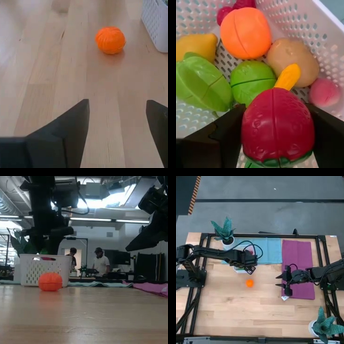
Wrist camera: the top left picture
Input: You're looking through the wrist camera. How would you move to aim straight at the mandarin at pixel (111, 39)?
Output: Left by 0.0cm; up by 3.4cm
